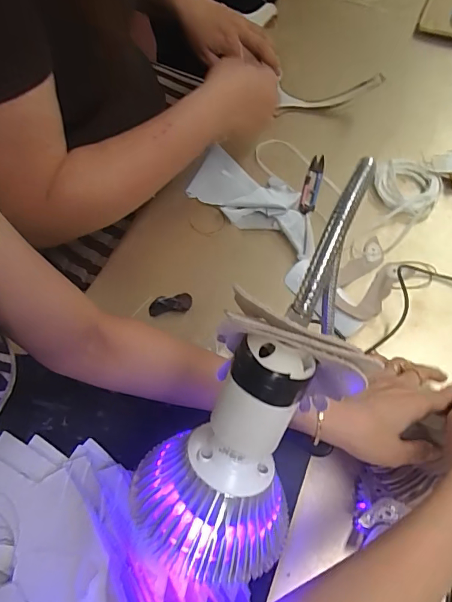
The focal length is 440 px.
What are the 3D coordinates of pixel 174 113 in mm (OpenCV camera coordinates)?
(-53, -191, 442)

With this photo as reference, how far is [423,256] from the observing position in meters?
0.518

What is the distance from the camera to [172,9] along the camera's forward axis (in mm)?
634

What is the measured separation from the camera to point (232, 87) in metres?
0.460

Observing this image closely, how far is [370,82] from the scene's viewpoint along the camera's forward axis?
22.98 inches

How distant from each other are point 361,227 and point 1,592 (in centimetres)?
51.1

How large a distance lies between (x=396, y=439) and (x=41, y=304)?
298 mm

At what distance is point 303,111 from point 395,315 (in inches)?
12.91

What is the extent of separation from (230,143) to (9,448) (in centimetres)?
45.7

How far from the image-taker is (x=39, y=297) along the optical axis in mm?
325

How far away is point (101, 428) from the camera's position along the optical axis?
426 mm

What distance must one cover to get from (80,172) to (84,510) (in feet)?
1.042

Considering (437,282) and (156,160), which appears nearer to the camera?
(156,160)

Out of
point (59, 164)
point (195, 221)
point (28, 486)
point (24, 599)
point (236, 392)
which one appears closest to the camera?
point (236, 392)

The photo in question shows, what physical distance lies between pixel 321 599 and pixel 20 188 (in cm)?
40.6

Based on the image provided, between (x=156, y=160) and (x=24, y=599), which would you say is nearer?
(x=24, y=599)

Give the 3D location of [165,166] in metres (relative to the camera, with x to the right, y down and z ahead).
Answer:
(-0.064, -0.143, 0.463)

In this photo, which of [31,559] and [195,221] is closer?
[31,559]

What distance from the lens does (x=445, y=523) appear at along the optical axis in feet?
0.816

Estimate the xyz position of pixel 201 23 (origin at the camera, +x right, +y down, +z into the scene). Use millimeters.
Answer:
(-36, -401, 628)

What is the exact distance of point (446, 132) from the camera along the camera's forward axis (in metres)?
0.589

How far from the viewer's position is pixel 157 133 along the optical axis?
44.2 centimetres

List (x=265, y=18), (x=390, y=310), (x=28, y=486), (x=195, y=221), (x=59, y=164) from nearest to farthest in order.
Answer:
(x=28, y=486) < (x=59, y=164) < (x=390, y=310) < (x=195, y=221) < (x=265, y=18)
